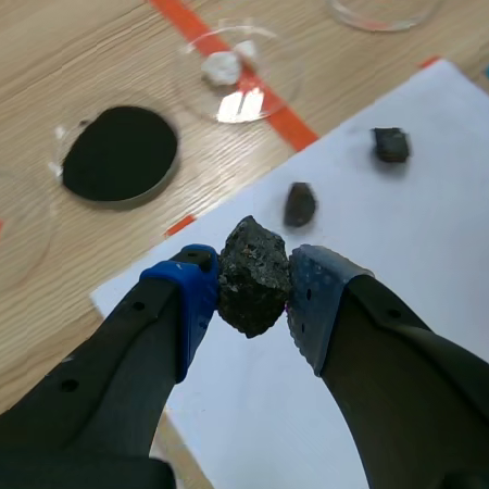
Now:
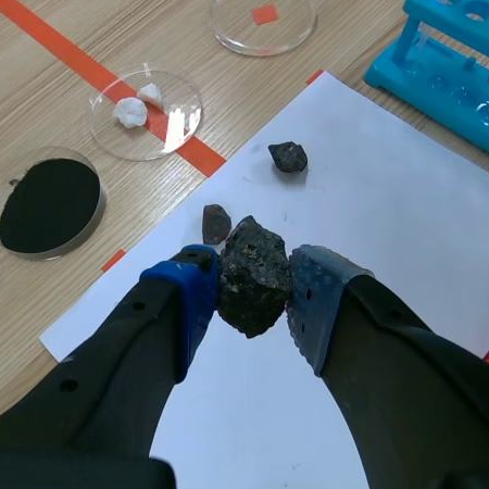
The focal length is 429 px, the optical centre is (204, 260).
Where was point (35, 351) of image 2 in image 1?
[82, 308]
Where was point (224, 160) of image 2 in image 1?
[317, 136]
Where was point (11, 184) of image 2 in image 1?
[81, 125]
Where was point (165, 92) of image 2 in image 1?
[262, 53]
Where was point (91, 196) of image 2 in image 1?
[165, 152]
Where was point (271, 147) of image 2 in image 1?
[376, 130]
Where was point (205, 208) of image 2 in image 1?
[294, 185]
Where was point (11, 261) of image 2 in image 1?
[70, 206]
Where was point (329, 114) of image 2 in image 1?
[442, 106]
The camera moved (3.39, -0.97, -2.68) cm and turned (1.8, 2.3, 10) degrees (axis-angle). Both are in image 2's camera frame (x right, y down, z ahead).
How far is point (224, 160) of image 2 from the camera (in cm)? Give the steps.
In image 1: (317, 136)
Lens distortion: small
Without the rotation = (317, 136) rotated by (-1.8, -2.3, -10) degrees = (276, 136)
Parallax in x = 276 − 224 = 52 px
Pixels from centre = 276 − 204 = 72 px
Depth = (focal length × move right − pixels from centre × move ahead) ÷ parallax = (429 × 3.39 − 72 × (-2.68)) ÷ 52 = (1454.31 − (-192.96)) ÷ 52 = 1647.27 ÷ 52 = 31.7 cm
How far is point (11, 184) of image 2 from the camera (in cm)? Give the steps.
In image 1: (81, 125)
Lens distortion: small
Without the rotation = (81, 125) rotated by (-1.8, -2.3, -10) degrees = (43, 163)
Parallax in x = 43 − 11 = 32 px
Pixels from centre = 43 − 204 = -161 px
Depth = (focal length × move right − pixels from centre × move ahead) ÷ parallax = (429 × 3.39 − (-161) × (-2.68)) ÷ 32 = (1454.31 − 431.48) ÷ 32 = 1022.83 ÷ 32 = 32.0 cm
